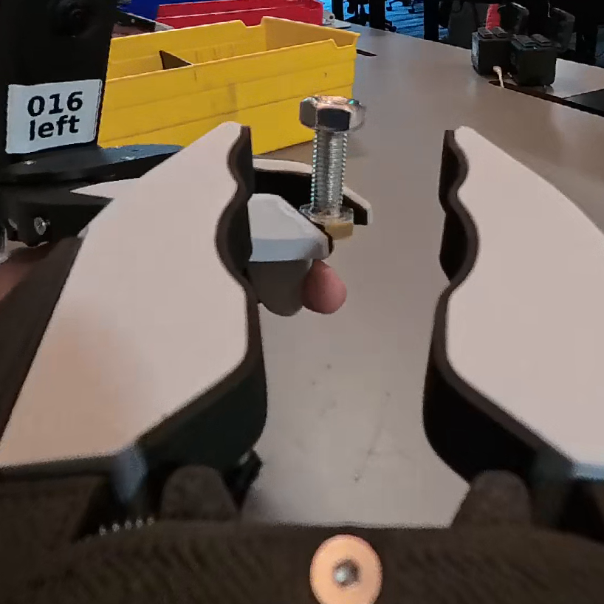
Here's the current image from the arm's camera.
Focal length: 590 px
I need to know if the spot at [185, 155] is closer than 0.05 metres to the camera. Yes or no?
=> no
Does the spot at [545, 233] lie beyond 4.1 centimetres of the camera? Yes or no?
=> yes
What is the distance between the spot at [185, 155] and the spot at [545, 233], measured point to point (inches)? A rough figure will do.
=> 3 inches
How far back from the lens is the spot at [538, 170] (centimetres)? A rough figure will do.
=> 49 centimetres
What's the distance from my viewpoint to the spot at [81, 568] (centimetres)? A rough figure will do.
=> 6 centimetres
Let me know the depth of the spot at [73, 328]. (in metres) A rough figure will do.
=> 0.08 metres
